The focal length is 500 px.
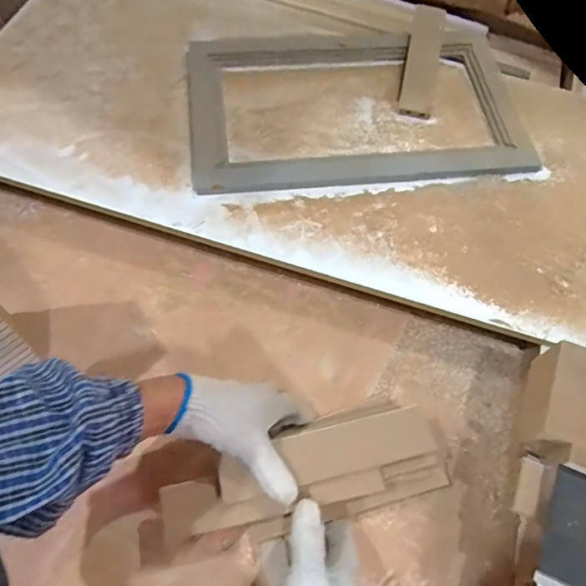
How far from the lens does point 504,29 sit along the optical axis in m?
0.835

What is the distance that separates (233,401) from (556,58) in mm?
802

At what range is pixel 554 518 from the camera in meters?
0.375

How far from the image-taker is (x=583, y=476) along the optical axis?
15.06 inches

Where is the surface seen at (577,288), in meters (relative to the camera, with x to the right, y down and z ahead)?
(0.317, -0.005, 0.554)

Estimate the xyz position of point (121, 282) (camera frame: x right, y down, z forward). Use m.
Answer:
(-0.206, -0.013, 0.597)

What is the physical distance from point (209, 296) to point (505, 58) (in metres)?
0.621

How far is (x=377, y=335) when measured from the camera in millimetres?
578

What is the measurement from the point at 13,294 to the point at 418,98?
57.3cm

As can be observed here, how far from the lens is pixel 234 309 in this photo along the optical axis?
58.6cm

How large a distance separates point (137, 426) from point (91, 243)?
0.337m

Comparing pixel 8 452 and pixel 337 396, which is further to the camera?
pixel 337 396

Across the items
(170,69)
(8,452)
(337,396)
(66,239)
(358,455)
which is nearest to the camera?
(8,452)

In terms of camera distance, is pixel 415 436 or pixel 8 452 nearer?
pixel 8 452

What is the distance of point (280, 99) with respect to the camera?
677mm

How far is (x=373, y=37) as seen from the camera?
741 mm

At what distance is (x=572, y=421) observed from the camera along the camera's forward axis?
0.396m

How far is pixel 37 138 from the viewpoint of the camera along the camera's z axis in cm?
61.8

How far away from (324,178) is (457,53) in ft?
0.997

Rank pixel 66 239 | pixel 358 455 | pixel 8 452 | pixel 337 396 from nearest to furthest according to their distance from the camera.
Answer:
pixel 8 452
pixel 358 455
pixel 337 396
pixel 66 239

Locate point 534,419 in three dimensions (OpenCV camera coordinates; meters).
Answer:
(0.200, 0.105, 0.411)

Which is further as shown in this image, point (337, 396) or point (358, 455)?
point (337, 396)

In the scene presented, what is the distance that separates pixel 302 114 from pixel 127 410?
46.7 cm
